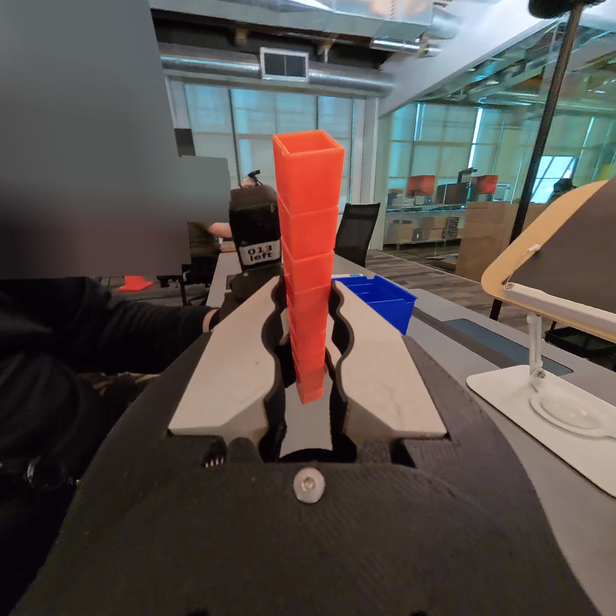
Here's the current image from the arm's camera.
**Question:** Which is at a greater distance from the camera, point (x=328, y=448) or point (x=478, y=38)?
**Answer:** The farther one is point (x=478, y=38).

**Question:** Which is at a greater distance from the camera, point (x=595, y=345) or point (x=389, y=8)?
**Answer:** The farther one is point (x=389, y=8).

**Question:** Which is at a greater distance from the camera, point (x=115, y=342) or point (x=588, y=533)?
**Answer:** The farther one is point (x=115, y=342).

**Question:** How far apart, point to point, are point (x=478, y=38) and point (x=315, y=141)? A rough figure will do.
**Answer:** Somewhere around 435 centimetres.

